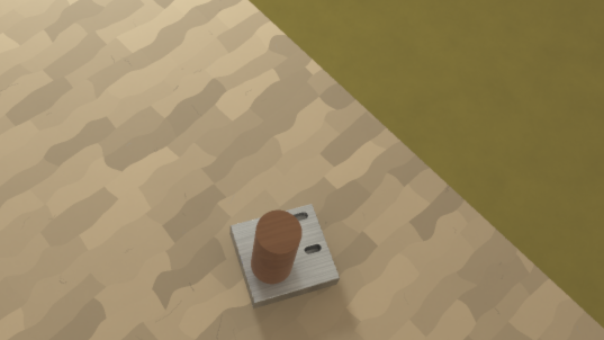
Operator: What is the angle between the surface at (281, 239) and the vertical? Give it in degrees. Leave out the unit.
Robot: 90
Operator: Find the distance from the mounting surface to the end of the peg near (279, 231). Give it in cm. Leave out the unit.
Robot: 7
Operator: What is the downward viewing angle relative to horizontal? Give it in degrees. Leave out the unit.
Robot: 63
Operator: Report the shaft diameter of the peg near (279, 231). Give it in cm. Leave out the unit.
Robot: 3
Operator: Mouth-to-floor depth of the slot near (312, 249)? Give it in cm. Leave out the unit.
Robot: 1
